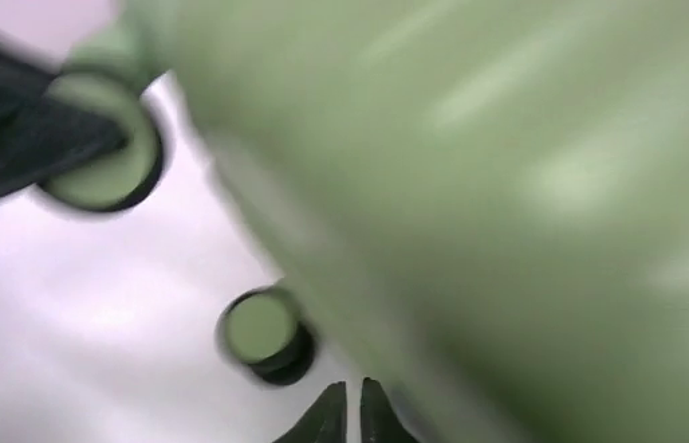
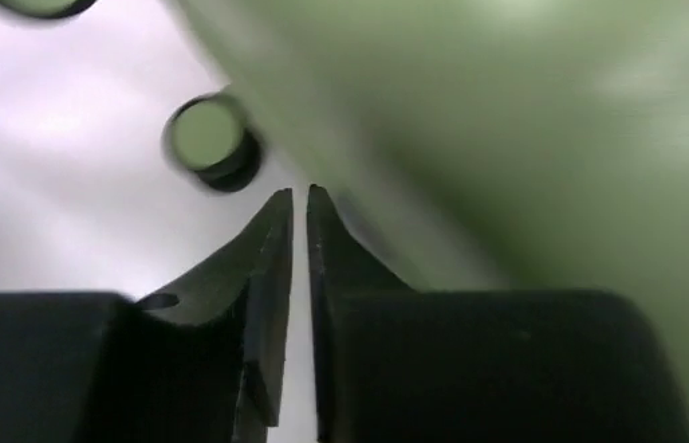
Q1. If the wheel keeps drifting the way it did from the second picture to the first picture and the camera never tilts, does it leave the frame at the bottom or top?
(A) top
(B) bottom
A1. B

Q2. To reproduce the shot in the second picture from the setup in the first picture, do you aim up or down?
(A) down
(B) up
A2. A

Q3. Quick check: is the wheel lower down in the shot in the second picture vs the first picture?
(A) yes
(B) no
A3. B

